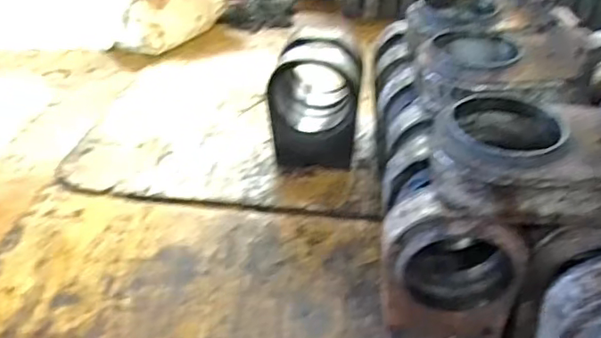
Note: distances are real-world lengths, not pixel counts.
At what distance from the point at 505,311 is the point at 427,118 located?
0.39 metres

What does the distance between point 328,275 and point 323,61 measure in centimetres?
52.1

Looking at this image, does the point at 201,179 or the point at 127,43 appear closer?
the point at 201,179

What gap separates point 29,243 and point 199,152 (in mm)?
494

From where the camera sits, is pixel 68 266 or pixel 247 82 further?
pixel 247 82

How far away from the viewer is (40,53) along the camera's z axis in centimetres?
205.4

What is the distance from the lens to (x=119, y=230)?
4.490ft

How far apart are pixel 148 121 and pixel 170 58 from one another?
0.53 metres

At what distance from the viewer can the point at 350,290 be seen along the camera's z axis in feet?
3.85

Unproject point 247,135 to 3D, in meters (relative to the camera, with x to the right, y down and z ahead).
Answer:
(-0.155, -0.099, 1.699)

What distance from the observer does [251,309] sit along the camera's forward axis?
1.17 meters

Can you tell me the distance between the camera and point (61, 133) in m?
1.71

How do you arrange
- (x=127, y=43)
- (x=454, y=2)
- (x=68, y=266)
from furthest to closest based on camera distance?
(x=127, y=43) > (x=454, y=2) > (x=68, y=266)

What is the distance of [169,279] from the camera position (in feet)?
4.12

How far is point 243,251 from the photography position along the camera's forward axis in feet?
4.29

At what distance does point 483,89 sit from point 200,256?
702mm

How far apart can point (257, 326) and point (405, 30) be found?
814 millimetres

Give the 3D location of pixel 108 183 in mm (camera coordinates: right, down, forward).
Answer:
(-500, 37, 1530)

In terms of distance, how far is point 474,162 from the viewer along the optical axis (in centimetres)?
85.8

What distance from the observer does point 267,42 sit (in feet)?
7.60

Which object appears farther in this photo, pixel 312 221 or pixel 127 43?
pixel 127 43

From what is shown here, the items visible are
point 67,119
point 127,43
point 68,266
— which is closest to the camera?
point 68,266

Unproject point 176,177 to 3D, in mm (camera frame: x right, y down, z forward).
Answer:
(-329, 21, 1550)
